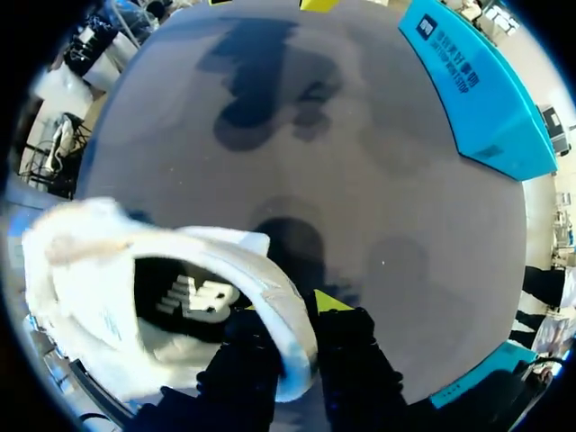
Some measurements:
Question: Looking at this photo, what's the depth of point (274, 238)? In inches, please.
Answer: 6.5 in

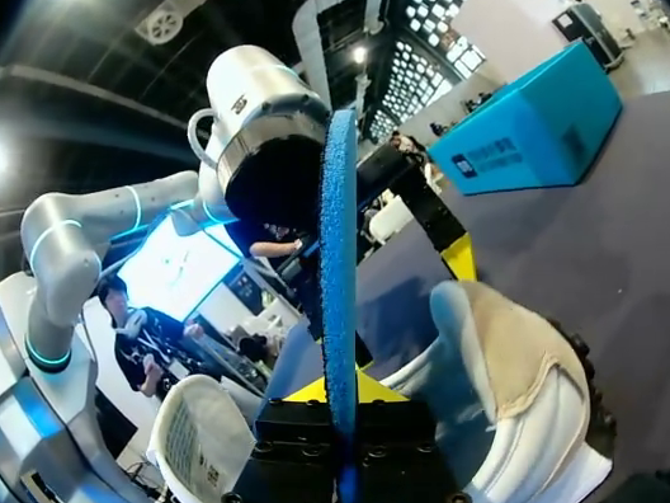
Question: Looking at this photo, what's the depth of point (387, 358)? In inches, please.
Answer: 11.8 in

